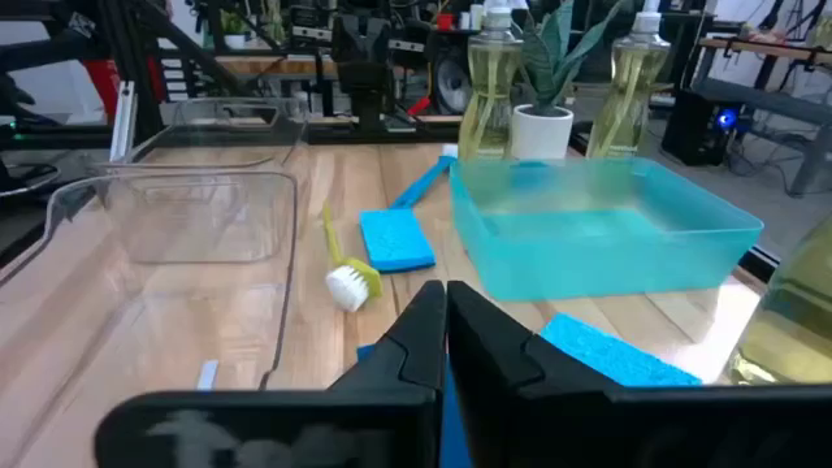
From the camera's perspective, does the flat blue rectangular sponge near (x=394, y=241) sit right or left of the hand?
Left
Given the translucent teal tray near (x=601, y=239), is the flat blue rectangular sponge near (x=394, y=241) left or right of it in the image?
Left
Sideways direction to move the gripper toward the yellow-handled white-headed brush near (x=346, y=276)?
Left
